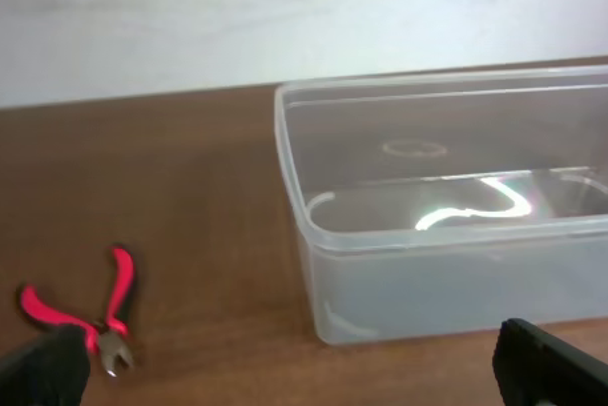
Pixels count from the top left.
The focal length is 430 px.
- Should the TCP slide left or right to align with the container located at (x=503, y=195)?
- Right.
- Forward gap along the gripper's axis between gripper tips and the container located at (x=503, y=195)?
- 10.7 inches.
